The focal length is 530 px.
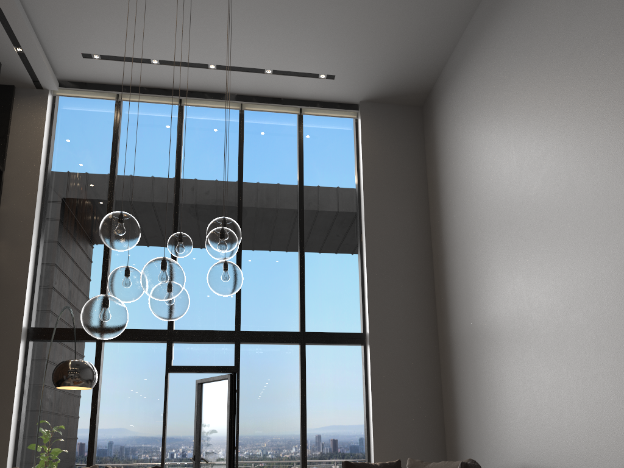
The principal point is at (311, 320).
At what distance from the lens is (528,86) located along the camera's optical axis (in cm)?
507

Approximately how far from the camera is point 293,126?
788 cm

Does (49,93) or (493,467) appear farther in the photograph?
(49,93)

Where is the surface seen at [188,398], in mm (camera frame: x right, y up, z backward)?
(-5492, -3444, -23740)

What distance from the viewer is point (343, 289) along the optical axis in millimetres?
7412

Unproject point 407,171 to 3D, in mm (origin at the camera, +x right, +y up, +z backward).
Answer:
(1382, 2150, -7680)

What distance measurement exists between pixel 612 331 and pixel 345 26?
188 inches

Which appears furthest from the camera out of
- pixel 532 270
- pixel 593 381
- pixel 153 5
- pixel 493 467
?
pixel 153 5

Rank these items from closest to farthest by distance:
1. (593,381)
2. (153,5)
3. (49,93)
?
1. (593,381)
2. (153,5)
3. (49,93)

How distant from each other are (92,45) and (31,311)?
11.2ft

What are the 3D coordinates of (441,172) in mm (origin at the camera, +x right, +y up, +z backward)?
(1740, 1990, -7169)

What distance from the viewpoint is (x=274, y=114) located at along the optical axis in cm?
788

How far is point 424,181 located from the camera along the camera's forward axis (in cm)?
768

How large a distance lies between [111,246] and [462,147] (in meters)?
4.82

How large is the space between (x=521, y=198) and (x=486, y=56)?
193 centimetres

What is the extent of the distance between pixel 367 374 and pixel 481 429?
172 centimetres

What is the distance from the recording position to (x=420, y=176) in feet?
25.2

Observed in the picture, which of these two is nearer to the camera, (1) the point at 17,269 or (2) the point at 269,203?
(1) the point at 17,269

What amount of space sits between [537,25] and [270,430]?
525 centimetres

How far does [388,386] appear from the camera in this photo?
22.7 ft

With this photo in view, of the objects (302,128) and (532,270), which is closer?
(532,270)

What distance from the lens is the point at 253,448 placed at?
6747 mm

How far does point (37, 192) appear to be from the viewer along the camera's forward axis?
22.4 ft
